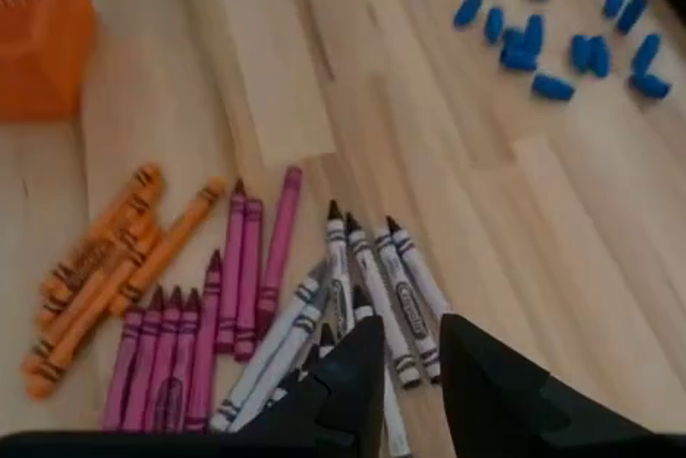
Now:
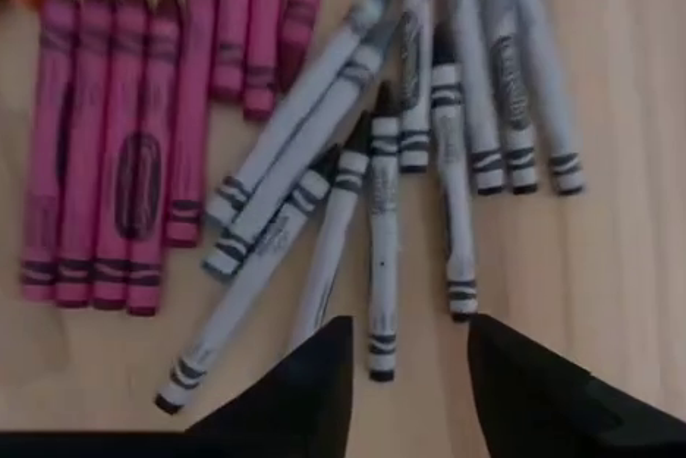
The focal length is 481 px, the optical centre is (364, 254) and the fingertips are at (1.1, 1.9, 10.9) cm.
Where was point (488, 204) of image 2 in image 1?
[414, 395]
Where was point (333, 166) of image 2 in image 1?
[293, 382]
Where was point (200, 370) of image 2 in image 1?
out of view
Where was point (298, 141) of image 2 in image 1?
[269, 370]
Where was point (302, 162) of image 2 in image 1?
[273, 383]
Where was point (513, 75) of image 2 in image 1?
[409, 305]
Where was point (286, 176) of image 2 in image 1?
[262, 394]
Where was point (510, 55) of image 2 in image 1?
[405, 292]
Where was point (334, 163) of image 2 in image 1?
[295, 381]
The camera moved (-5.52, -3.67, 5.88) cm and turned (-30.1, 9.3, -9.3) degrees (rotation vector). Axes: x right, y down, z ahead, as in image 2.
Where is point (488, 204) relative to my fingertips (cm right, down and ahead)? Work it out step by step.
Match in image 1: (414, 395)
Lens distortion: small
With the camera's turn undone = (414, 395) rotated by (30.1, -9.3, 9.3) degrees = (332, 136)
Parallax in x = 332 - 488 = -156 px
Pixels from centre = 332 - 364 = -32 px
Depth = (focal length × move right - pixels from centre × move ahead) / parallax = (481 × (-5.52) - (-32) × 5.88) / (-156) = (-2655.12 - (-188.16)) / (-156) = -2466.96 / (-156) = 15.8 cm
Right of the camera = (x - centre x) × depth / focal length = (488 - 364) × 15.8 / 481 = 4.1 cm
Down from the camera = (y - centre y) × depth / focal length = (204 - 254) × 15.8 / 481 = -1.6 cm
Offset = (right, down, depth) - fingertips = (4.1, -1.6, 15.8) - (1.1, 1.9, 10.9) = (3.0, -3.5, 4.9) cm
Between the fingers? no
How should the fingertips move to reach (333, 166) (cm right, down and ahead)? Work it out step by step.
Match in image 1: (293, 382)
Lens distortion: small
With the camera's turn undone = (293, 382) rotated by (30.1, -9.3, 9.3) degrees = (209, 103)
Parallax in x = 209 - 333 = -124 px
Pixels from centre = 209 - 364 = -155 px
Depth = (focal length × move right - pixels from centre × move ahead) / parallax = (481 × (-5.52) - (-155) × 5.88) / (-124) = (-2655.12 - (-911.4)) / (-124) = -1743.72 / (-124) = 14.1 cm
Right of the camera = (x - centre x) × depth / focal length = (333 - 364) × 14.1 / 481 = -0.9 cm
Down from the camera = (y - centre y) × depth / focal length = (166 - 254) × 14.1 / 481 = -2.6 cm
Offset = (right, down, depth) - fingertips = (-0.9, -2.6, 14.1) - (1.1, 1.9, 10.9) = (-2.0, -4.5, 3.2) cm
Between the fingers? no
